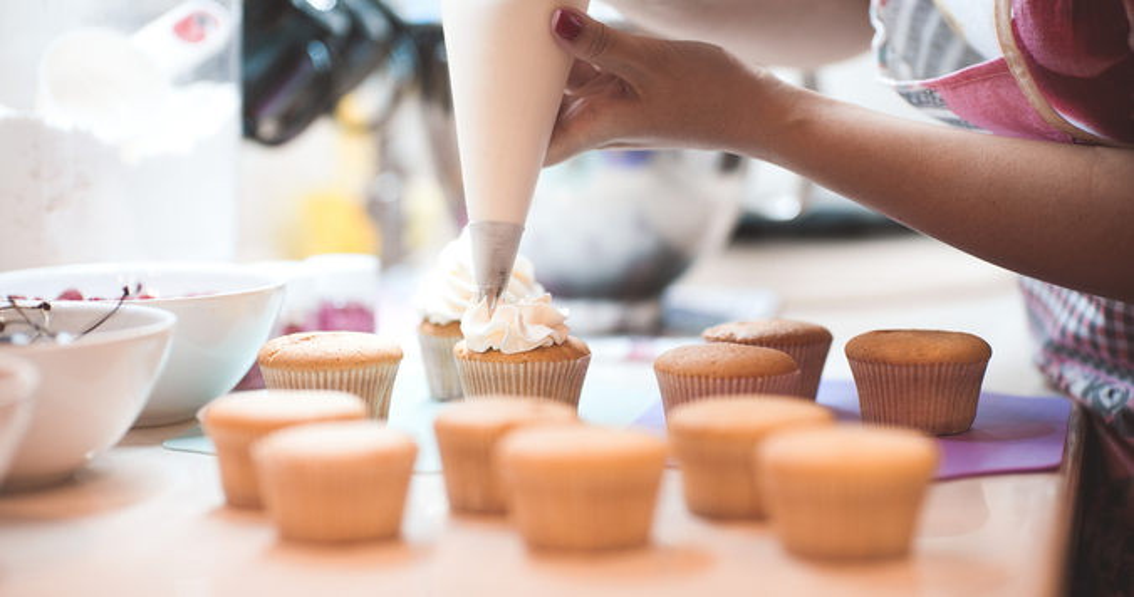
Prompt: Depth estimate for the white whipped cream swirl at pixel (x=462, y=284), please. In mm, please.
Response: 842

Prompt: The purple cutting mat at pixel (x=972, y=448) — depth (mm)?
Response: 679

Prompt: distance from camera to the unfrosted cupcake at pixel (x=846, y=488) (mm)?
Response: 515

Prompt: Is pixel (x=851, y=505) nearer the camera than pixel (x=155, y=230), or is it the reverse?
Response: pixel (x=851, y=505)

Prompt: Verify: pixel (x=49, y=173) has smaller depth from the camera than the cupcake paper liner at pixel (x=844, y=513). Write 1 for yes and 0 for no.
Response: 0

Prompt: how far apart the cupcake paper liner at pixel (x=844, y=513) and the white whipped cream swirl at pixel (x=462, y=284)
In mm, please.
Response: 376

